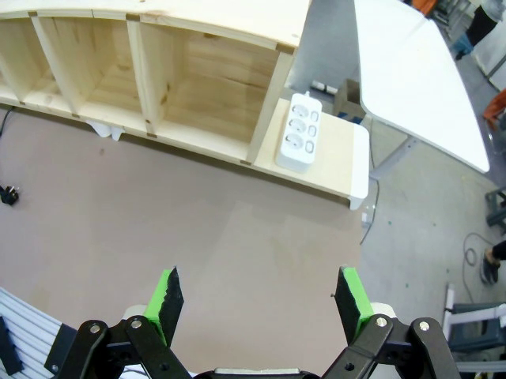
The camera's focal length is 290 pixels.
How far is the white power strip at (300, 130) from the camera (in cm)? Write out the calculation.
True size ≈ 6.9 cm
Edges: (285, 127), (318, 135)
Apparent size = √((318 - 285)² + (135 - 127)²) = 34 px
Depth = focal length × true size / apparent size = 290 × 6.9 / 34 = 58.9 cm
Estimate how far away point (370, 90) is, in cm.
81.3
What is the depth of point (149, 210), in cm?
52.8
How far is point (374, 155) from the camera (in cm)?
187.5
